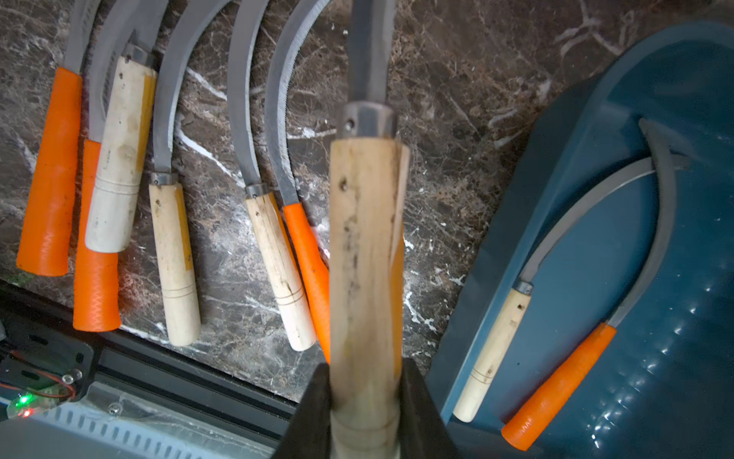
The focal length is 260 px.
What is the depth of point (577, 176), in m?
0.21
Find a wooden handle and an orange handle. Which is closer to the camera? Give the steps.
Wooden handle: pixel (166, 195), depth ≈ 19.1 cm
Orange handle: pixel (528, 423), depth ≈ 25.1 cm
Depths: 19.1 < 25.1
Answer: wooden handle
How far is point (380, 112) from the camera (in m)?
0.07
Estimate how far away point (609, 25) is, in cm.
18.8
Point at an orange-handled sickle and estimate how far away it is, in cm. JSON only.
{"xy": [95, 278], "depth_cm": 20.6}
